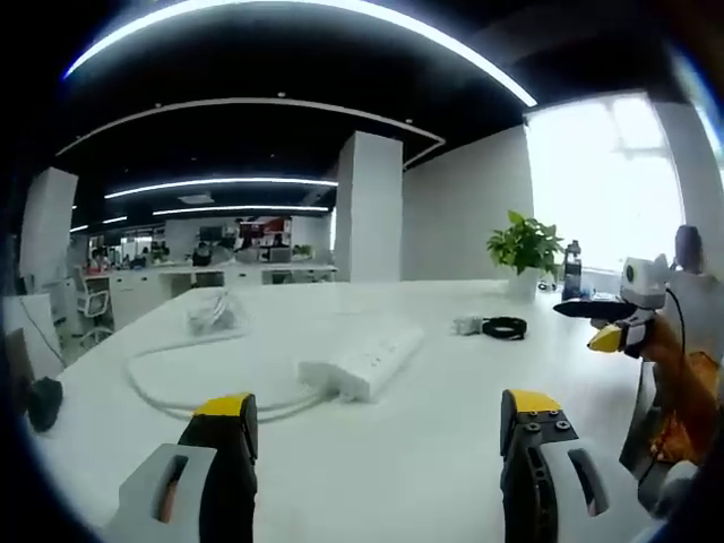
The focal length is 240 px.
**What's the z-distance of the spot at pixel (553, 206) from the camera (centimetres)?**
178.9 cm

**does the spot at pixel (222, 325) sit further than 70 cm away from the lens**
nope

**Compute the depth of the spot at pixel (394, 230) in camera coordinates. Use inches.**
124.6 in

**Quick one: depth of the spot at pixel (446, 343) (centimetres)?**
38.4 cm

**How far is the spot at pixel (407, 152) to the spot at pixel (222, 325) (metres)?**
3.838 m

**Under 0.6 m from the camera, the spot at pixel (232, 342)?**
yep

